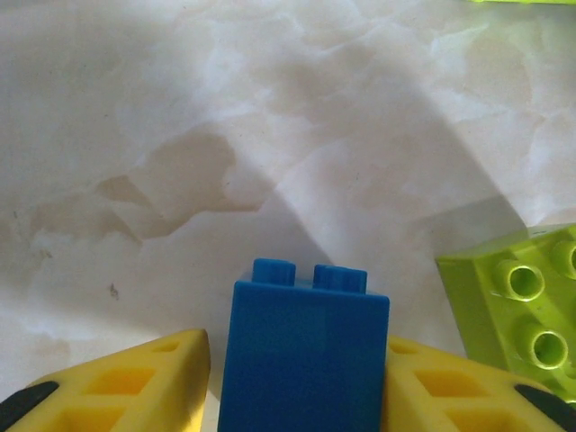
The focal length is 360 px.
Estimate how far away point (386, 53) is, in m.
0.110
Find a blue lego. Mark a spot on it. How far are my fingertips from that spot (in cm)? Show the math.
Where the fingertips would meet: pixel (285, 348), depth: about 9.4 cm
Blue lego: pixel (307, 351), depth: about 7.2 cm
Ahead = object depth - fingertip depth = 7.2 - 9.4 = -2.2 cm
Right of the fingertips: about 0.4 cm
Down from the fingertips: about -0.7 cm
Straight-line distance = sqrt(ahead^2 + right^2 + down^2) = sqrt((-2.2)^2 + 0.4^2 + (-0.7)^2) = 2.3 cm
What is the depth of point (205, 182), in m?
0.103
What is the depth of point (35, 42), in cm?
10.4
